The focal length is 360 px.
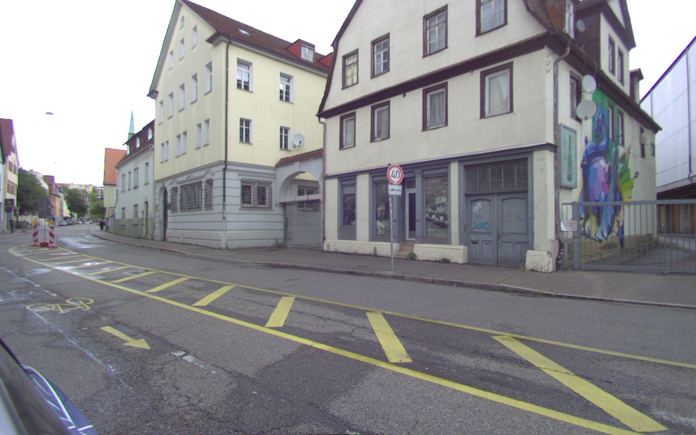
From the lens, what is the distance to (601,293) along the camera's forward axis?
25.6 ft

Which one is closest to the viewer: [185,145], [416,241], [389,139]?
[416,241]

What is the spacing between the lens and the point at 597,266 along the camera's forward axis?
10.4 m

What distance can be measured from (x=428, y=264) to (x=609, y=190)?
8.26 metres

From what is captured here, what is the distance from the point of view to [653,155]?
20.3 m

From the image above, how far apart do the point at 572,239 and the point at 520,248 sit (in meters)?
1.77

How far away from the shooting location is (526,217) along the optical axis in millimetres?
11152

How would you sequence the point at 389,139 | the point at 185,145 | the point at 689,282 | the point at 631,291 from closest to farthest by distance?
1. the point at 631,291
2. the point at 689,282
3. the point at 389,139
4. the point at 185,145

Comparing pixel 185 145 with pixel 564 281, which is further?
pixel 185 145

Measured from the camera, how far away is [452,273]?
1045cm

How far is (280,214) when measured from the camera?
830 inches

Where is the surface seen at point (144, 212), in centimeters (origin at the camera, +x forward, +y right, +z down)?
(2981, -1637, -28)

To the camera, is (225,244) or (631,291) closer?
(631,291)

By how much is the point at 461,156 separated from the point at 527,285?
5.14 metres

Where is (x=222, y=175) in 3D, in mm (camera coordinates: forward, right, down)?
(19044, -6348, -2068)

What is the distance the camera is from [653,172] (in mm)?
20106

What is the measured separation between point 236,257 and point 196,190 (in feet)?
25.7

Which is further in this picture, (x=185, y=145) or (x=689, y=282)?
(x=185, y=145)

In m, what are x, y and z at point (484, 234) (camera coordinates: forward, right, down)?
(12.08, 4.73, 0.60)

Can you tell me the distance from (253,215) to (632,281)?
1661 centimetres

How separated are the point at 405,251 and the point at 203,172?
42.0 ft

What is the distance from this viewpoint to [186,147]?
22407mm

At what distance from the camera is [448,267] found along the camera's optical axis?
11537 mm
